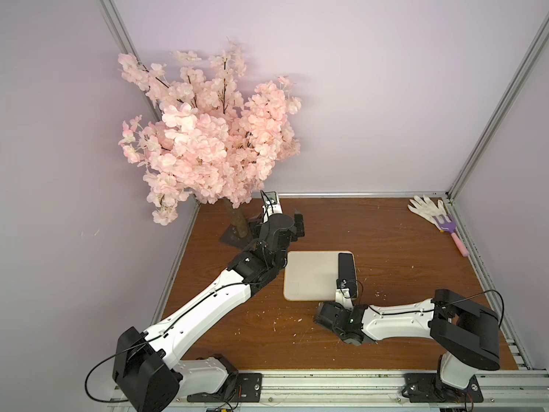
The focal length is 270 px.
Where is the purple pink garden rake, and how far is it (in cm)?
(449, 225), 111.1 cm
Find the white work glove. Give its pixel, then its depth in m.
(424, 208), 1.179 m
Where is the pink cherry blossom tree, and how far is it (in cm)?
(208, 130), 55.8 cm
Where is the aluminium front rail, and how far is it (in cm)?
(282, 387), 76.7 cm
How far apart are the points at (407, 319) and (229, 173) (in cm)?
54.9
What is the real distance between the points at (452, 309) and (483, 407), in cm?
43.3
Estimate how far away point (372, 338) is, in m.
0.610
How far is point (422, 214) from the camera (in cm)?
115.9
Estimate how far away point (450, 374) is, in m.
0.598
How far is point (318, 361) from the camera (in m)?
0.796
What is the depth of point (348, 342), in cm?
64.6
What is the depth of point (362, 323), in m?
0.610
